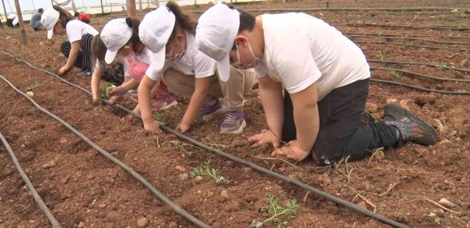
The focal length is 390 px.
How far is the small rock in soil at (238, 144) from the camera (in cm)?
251.6
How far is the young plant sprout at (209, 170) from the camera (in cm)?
219.1
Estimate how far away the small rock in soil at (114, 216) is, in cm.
187.5
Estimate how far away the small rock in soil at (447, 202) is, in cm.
173.4
